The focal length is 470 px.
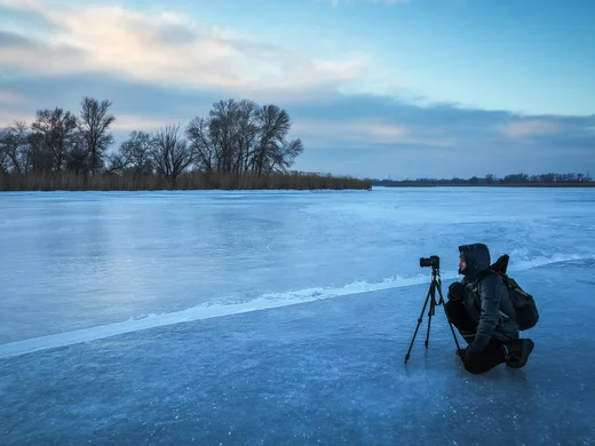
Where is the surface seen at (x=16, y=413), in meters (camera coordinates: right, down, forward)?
(-1.36, 0.92, 2.27)

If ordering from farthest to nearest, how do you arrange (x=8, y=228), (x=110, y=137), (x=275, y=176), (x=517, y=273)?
1. (x=110, y=137)
2. (x=275, y=176)
3. (x=8, y=228)
4. (x=517, y=273)

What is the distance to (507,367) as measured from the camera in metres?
3.03

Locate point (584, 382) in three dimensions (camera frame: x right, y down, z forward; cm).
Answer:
(164, 92, 275)

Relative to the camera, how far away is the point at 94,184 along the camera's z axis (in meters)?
29.6

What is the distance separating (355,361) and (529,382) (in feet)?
3.30

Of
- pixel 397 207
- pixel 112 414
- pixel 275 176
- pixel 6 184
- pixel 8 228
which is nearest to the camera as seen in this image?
pixel 112 414

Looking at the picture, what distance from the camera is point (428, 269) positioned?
6242 mm

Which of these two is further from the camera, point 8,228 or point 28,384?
point 8,228

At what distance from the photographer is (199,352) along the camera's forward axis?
3.12m

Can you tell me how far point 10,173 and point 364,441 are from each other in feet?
101

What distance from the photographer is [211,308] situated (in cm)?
424

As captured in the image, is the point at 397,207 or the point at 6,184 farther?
the point at 6,184

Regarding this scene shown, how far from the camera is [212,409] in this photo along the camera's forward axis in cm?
232

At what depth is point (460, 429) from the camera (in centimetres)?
220

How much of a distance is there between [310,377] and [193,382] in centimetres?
66

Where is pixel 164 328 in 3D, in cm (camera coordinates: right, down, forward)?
(-103, 81, 362)

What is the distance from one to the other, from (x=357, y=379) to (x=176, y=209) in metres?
14.3

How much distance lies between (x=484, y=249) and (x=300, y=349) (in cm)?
135

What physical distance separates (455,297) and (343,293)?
1929 mm

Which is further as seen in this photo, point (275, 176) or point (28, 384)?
point (275, 176)

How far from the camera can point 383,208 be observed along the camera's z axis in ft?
60.2

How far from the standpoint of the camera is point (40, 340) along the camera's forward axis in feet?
10.9
